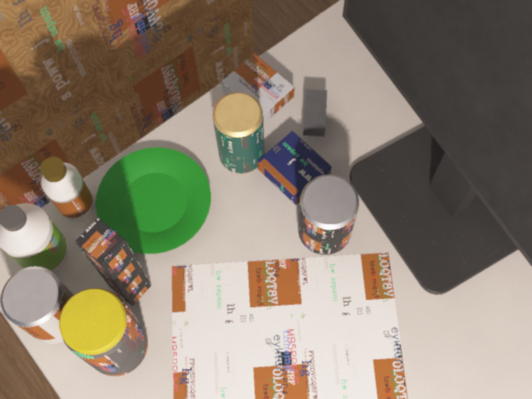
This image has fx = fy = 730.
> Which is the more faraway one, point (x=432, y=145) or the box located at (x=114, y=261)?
Point (x=432, y=145)
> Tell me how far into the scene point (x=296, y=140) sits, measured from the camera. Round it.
1.04 m
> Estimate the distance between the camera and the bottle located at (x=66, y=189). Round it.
0.94 m
